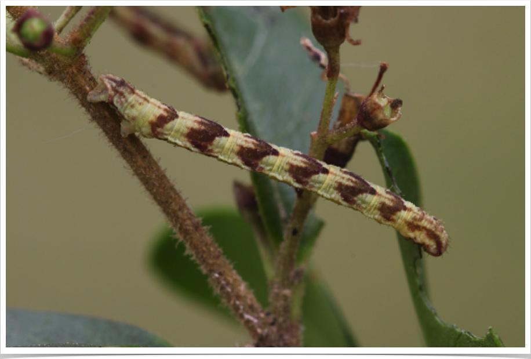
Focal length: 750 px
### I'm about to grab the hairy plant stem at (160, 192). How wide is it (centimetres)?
About 0.1 centimeters.

